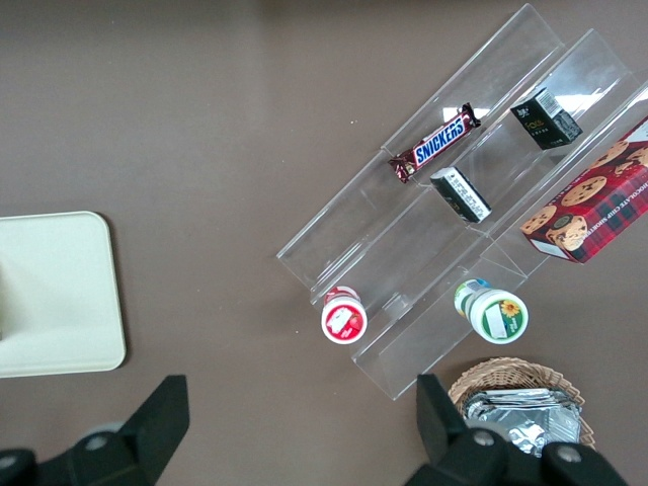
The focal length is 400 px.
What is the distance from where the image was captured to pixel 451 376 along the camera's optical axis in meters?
0.652

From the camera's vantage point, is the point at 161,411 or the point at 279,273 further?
the point at 279,273

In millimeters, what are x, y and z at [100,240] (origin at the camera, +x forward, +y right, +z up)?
(629, -357, -1)

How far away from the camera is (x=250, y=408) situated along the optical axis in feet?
2.146

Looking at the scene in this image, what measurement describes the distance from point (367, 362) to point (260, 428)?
211 mm

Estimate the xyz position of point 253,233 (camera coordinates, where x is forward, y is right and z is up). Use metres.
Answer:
(0.625, -0.119, 0.010)

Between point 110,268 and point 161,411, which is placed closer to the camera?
point 161,411

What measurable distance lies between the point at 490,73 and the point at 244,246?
0.449 meters

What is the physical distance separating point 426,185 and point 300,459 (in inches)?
19.07

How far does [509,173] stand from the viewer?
1.982 ft

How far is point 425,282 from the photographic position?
0.618m

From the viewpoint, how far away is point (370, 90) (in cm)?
60.0

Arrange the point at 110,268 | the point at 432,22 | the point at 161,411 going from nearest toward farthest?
the point at 161,411, the point at 432,22, the point at 110,268

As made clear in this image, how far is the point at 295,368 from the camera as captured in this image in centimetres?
64.5

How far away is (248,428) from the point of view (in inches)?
25.92

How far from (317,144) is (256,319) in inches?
11.43

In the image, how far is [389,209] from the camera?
61.8cm

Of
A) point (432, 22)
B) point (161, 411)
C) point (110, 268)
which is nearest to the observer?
point (161, 411)

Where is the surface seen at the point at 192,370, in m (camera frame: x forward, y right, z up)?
(0.650, -0.221, -0.210)

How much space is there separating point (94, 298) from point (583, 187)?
688 millimetres

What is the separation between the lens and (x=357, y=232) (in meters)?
0.621

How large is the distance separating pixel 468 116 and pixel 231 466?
0.648 meters
